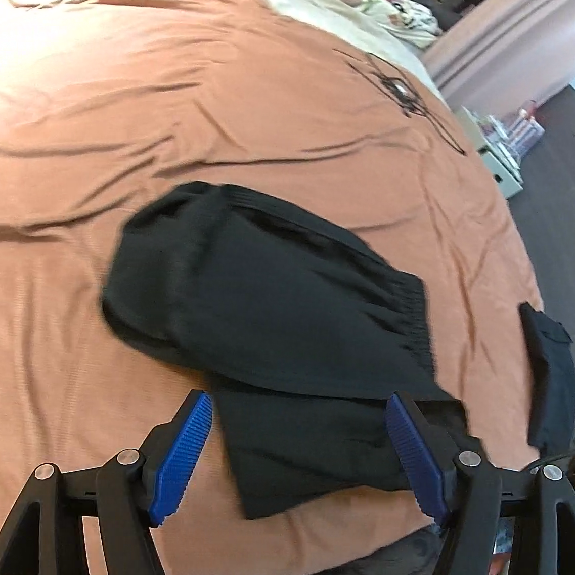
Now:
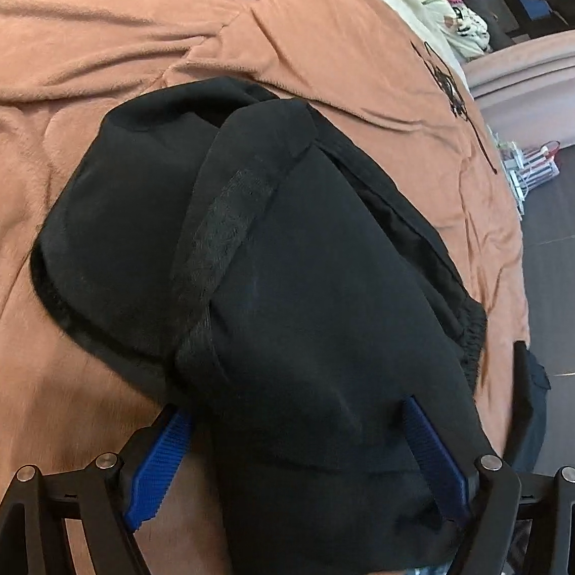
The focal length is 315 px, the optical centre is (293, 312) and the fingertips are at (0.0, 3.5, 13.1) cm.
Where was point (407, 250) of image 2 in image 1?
[329, 253]
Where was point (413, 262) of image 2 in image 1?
[333, 259]
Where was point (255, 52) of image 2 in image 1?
[202, 139]
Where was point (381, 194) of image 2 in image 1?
[297, 222]
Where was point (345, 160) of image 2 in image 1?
[263, 208]
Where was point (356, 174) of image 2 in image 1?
[275, 215]
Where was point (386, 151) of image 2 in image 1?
[328, 178]
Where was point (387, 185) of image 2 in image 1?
[303, 215]
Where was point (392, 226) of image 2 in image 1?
[311, 240]
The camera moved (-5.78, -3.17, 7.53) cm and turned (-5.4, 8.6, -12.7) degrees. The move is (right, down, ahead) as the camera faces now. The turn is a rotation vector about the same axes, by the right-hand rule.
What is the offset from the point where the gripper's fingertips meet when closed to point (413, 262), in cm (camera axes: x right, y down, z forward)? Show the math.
Same point in image 1: (333, 259)
Lens distortion: small
Corrected for the turn = (333, 259) rotated by (5.4, -8.6, 12.7) degrees = (300, 234)
Disparity in x = 300 − 413 = -113 px
Pixels from centre = 300 − 293 = 7 px
Depth = (focal length × move right − pixels from centre × move ahead) ÷ disparity = (315 × (-5.78) − 7 × 7.53) ÷ (-113) = (-1820.7 − 52.71) ÷ (-113) = -1873.41 ÷ (-113) = 16.6 cm
Right of the camera ≈ 6.7 cm
Down from the camera ≈ -2.8 cm
From the fingertips = (right, down, depth) − fingertips = (6.7, -2.8, 16.6) − (0.0, 3.5, 13.1) = (6.7, -6.3, 3.5) cm
Between the fingers? no
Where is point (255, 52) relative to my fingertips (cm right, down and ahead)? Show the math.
Same point in image 1: (202, 139)
Lens distortion: large, but it has little effect on this depth
Corrected for the turn = (202, 139) rotated by (5.4, -8.6, 12.7) degrees = (190, 65)
Disparity in x = 190 − 255 = -65 px
Pixels from centre = 190 − 293 = -103 px
Depth = (focal length × move right − pixels from centre × move ahead) ÷ disparity = (315 × (-5.78) − (-103) × 7.53) ÷ (-65) = (-1820.7 − (-775.59)) ÷ (-65) = -1045.11 ÷ (-65) = 16.1 cm
Right of the camera ≈ -2.6 cm
Down from the camera ≈ -18.1 cm
From the fingertips = (right, down, depth) − fingertips = (-2.6, -18.1, 16.1) − (0.0, 3.5, 13.1) = (-2.6, -21.6, 3.0) cm
Between the fingers? no
